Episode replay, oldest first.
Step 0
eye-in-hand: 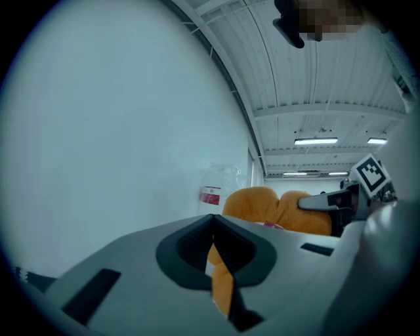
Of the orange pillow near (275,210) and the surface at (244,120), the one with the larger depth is the surface at (244,120).
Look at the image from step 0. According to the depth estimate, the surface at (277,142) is 101 inches from the camera.
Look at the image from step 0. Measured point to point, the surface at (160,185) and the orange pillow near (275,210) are 18 inches apart.
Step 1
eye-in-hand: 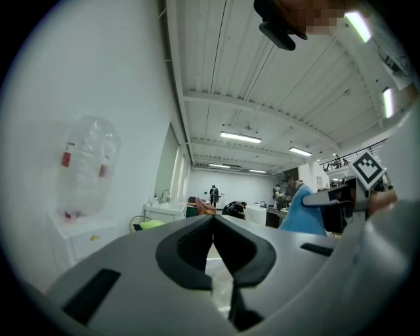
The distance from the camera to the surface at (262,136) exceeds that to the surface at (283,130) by 19 inches.
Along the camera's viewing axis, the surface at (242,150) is 137 inches out.
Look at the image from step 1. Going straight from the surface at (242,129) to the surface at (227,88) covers 39 inches.
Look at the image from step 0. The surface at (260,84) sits 47 inches from the camera.
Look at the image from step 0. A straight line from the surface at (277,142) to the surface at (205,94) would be 107 inches long.
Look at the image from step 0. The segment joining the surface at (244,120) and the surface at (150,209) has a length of 84 inches.
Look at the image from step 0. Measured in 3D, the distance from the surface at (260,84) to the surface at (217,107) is 41 inches.
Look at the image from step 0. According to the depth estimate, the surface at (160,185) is 17 inches from the camera.
